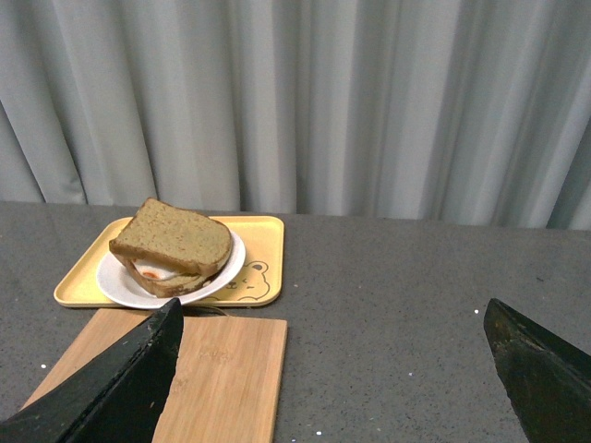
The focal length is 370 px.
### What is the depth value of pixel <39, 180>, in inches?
27.9 in

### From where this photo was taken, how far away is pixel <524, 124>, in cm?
61.0 cm

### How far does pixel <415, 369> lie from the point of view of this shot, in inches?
15.9 in

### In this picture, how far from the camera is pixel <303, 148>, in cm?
68.8 cm

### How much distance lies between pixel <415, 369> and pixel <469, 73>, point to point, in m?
0.477 m

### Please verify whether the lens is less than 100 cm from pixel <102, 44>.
yes

